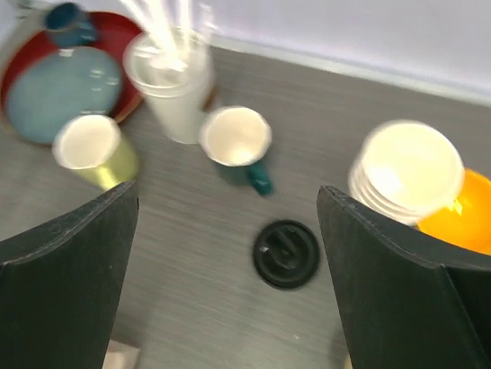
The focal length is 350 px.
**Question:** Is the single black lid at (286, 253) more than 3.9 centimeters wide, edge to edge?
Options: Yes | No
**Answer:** Yes

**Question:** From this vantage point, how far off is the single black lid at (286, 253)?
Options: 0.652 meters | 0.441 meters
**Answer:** 0.441 meters

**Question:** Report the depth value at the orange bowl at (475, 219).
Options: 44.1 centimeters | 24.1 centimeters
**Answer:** 44.1 centimeters

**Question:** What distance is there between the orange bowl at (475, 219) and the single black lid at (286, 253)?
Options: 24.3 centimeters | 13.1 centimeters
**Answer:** 24.3 centimeters

